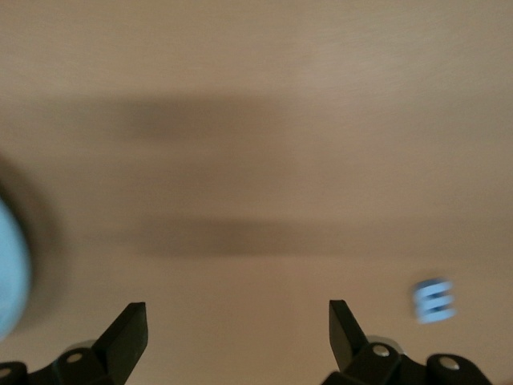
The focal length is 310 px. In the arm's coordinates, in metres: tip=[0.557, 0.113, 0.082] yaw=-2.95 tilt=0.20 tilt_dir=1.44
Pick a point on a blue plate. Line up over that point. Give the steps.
Blue plate: pixel (14, 258)
Where the gripper would land: (250, 236)
Error right in the picture ≈ -0.187 m
Error up in the picture ≈ -0.016 m
Picture right, in the arm's axes = (cos(yaw), sin(yaw)) = (cos(-2.95), sin(-2.95)) = (-0.982, -0.190)
Picture up, in the arm's axes = (-sin(yaw), cos(yaw)) = (0.190, -0.982)
Move = error right · picture right + error up · picture up = -0.187 · (-0.982, -0.190) + (-0.016) · (0.190, -0.982) = (0.181, 0.051) m
New position = tip + move = (0.557, 0.113) + (0.181, 0.051) = (0.738, 0.164) m
Length of the move = √(0.181² + 0.051²) = 0.188 m
Lined up before the move (within 0.02 m)? 0.188 ≥ 0.02, so no
